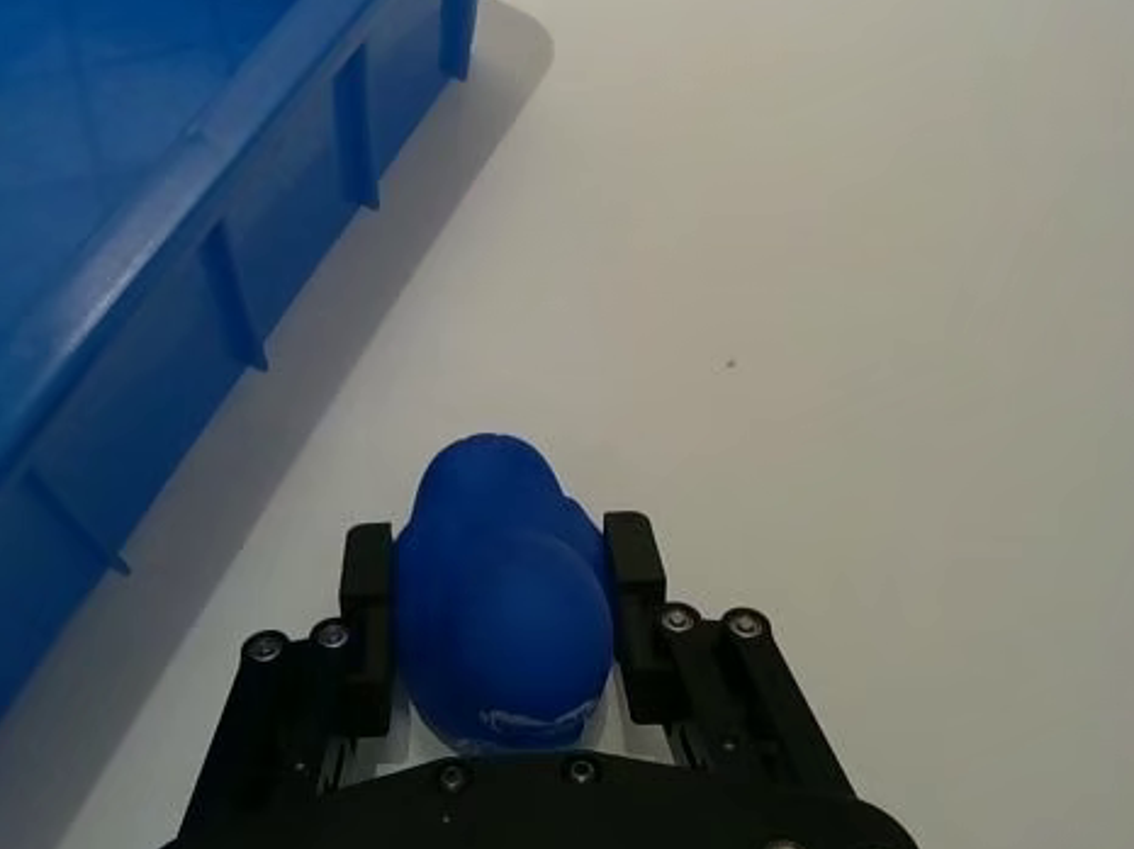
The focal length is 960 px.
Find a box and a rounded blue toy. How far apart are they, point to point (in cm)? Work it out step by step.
Box: pixel (161, 244), depth ≈ 13.4 cm
Rounded blue toy: pixel (507, 594), depth ≈ 14.8 cm
Difference in the image plane ≈ 7.2 cm
Depth difference = 14.8 − 13.4 = 1.4 cm
Total distance = √(difference in the image plane² + depth difference²) = √(7.2² + 1.4²) = 7.3 cm
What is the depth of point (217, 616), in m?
0.18
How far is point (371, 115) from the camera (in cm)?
19.6
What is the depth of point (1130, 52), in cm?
27.6
